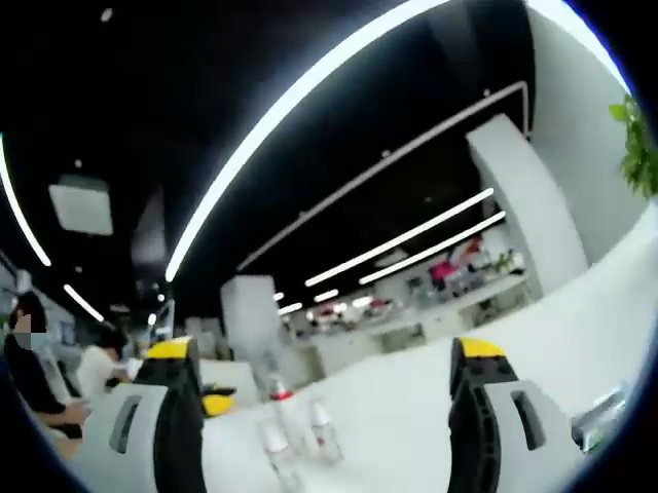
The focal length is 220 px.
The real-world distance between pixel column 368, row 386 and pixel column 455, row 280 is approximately 3.98 meters.
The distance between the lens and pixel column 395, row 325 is 2.49 meters.
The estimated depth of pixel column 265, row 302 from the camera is 4.53 meters.
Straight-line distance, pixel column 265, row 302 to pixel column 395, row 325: 2.99 meters.
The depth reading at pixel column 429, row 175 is 3.05 meters.
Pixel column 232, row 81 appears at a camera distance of 1.43 meters.
